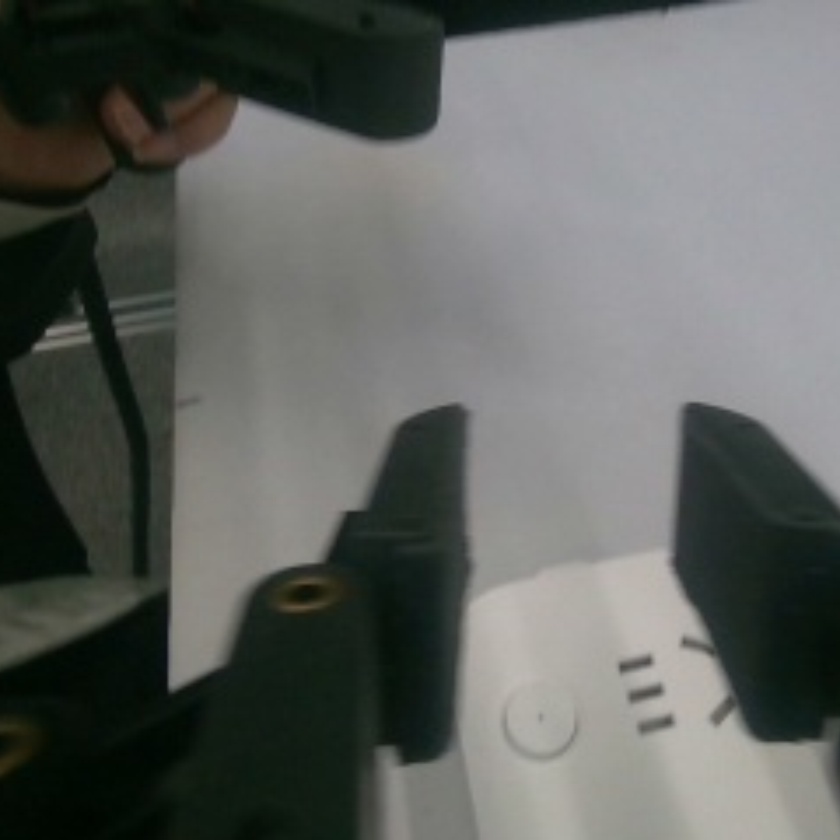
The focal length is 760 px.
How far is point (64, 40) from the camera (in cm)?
14.0
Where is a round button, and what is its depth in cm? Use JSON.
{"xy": [540, 722], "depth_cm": 15.3}
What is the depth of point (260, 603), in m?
0.07
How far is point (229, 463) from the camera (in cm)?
23.4
